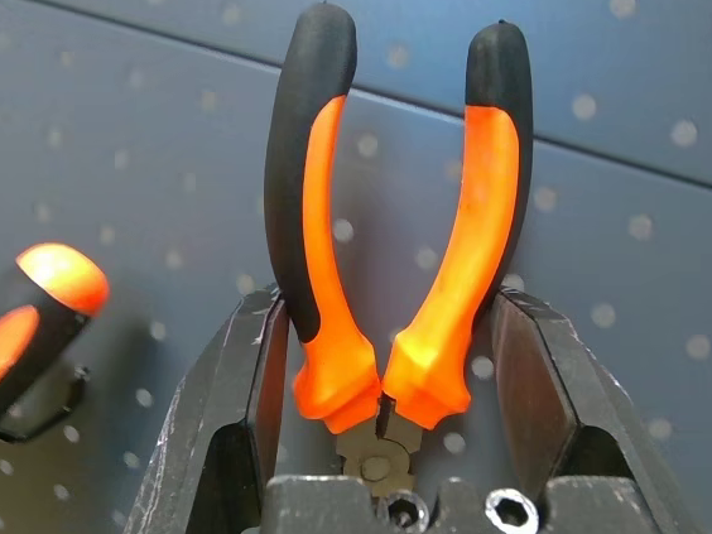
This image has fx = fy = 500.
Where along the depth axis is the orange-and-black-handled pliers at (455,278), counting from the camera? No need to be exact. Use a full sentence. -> Looking through the camera, the orange-and-black-handled pliers at (455,278) is about 13 centimeters away.
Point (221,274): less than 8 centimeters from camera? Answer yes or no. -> no
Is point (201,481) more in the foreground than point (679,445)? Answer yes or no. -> yes
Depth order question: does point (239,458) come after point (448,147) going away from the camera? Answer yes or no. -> no
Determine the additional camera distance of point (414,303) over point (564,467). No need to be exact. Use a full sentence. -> Behind point (564,467), at a greater camera distance, sits point (414,303), by 5 centimeters.
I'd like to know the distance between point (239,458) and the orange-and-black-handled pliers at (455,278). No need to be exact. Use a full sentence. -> Point (239,458) and the orange-and-black-handled pliers at (455,278) are 7 centimeters apart.
